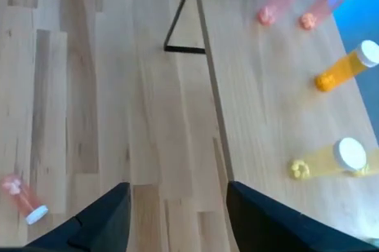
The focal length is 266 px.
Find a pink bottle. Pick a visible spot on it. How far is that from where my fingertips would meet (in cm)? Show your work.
Where the fingertips would meet: at (183, 192), depth ≈ 10.9 cm
Pink bottle: at (24, 200), depth ≈ 32.8 cm
Forward = object depth − fingertip depth = 32.8 − 10.9 = 21.9 cm
Right of the fingertips ≈ -17.6 cm
Down from the fingertips ≈ 4.8 cm
Distance = √(forward² + right² + down²) = √(21.9² + (-17.6)² + 4.8²) = 28.5 cm
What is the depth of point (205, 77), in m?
0.457
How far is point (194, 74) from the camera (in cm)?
45.3
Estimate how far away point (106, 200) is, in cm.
8.6
